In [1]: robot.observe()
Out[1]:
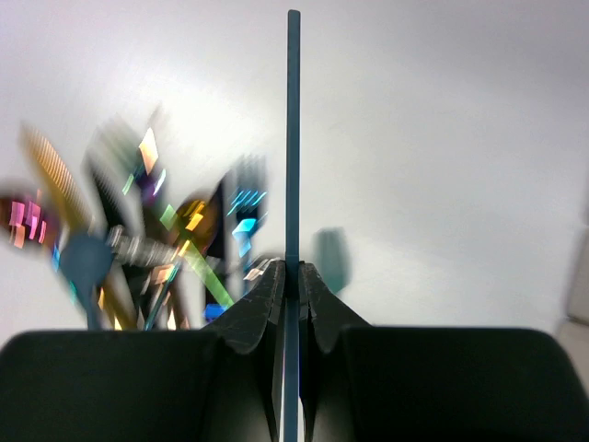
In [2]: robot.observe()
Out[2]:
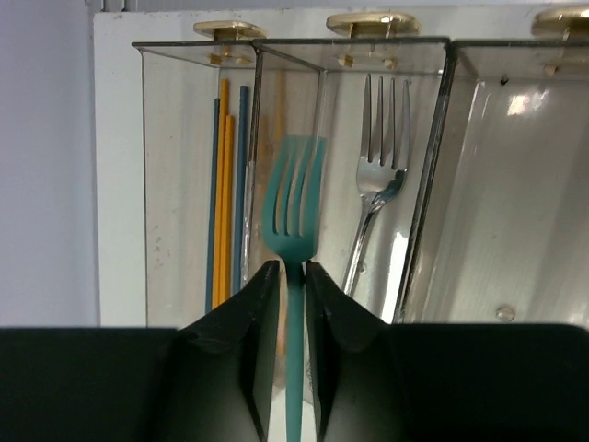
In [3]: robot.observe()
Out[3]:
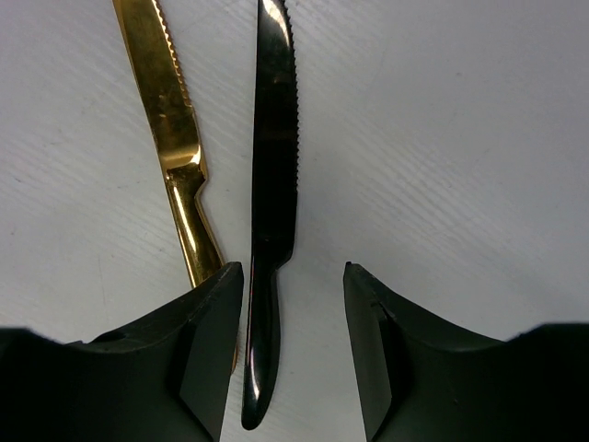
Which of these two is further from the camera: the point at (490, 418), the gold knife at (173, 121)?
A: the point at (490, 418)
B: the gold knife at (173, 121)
B

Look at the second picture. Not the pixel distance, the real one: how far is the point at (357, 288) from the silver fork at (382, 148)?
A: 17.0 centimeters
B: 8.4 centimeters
B

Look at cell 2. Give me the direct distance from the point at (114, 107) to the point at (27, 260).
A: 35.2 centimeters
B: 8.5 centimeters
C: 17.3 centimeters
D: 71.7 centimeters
C

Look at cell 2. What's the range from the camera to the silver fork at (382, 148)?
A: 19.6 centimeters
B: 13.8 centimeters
A

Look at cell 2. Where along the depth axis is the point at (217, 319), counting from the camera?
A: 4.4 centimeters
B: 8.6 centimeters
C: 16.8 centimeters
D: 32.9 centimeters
B

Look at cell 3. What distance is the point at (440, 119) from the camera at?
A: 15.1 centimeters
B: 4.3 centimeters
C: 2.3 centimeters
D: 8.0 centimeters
A

